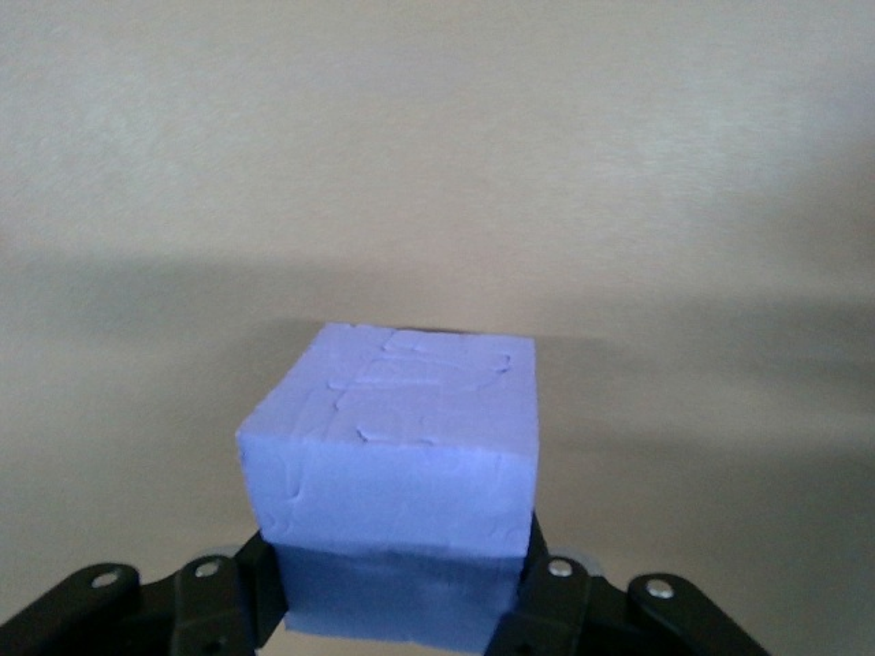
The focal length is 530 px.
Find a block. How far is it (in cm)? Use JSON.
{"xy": [390, 451], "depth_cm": 10.4}
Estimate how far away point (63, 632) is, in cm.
9.1
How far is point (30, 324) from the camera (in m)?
0.20
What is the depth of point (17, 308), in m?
0.20
